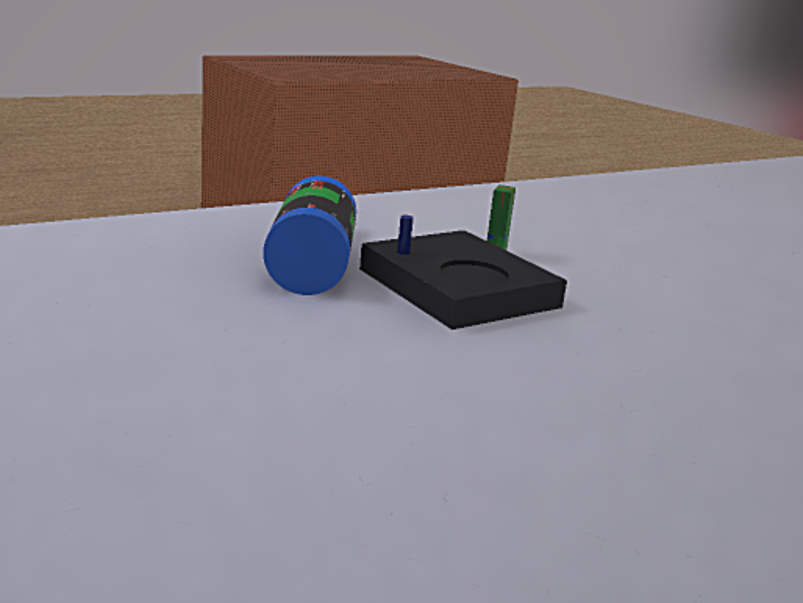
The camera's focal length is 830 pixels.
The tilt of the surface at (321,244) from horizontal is 90 deg.
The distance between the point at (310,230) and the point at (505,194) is 0.168 metres.
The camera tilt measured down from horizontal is 23 deg.
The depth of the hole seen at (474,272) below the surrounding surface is 0.004 metres.
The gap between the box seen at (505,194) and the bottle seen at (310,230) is 0.100 metres.
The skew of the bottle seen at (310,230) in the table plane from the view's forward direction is 2 deg.
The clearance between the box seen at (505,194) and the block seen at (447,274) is 0.013 metres.
